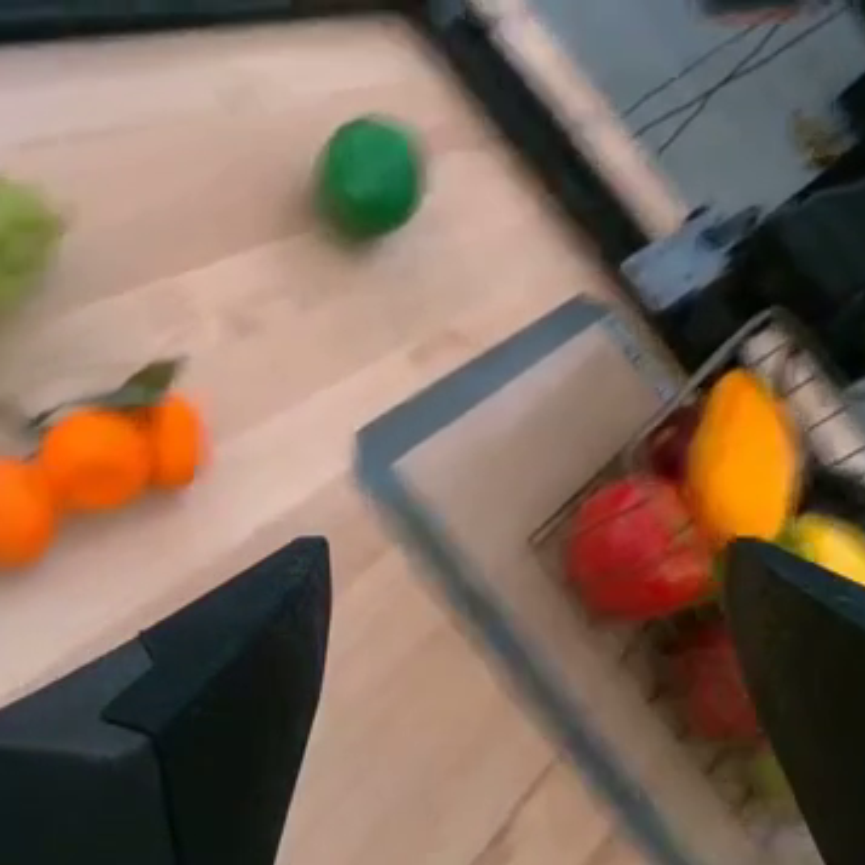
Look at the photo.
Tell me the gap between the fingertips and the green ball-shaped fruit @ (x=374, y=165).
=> Around 400 mm.
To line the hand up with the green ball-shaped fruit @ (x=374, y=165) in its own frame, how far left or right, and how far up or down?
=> Left: 57 mm, up: 51 mm.
